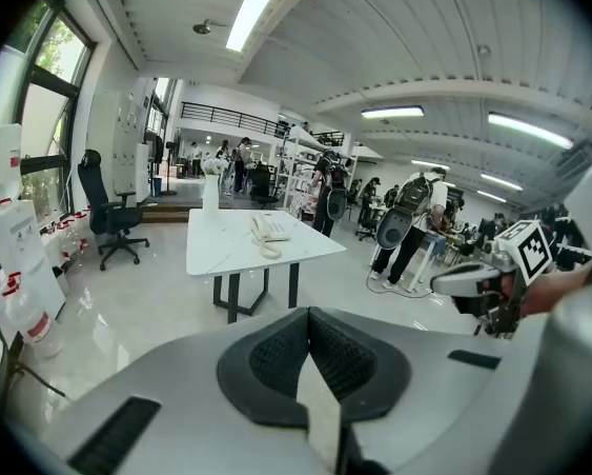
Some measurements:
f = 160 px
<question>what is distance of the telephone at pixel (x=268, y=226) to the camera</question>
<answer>2.5 feet.</answer>
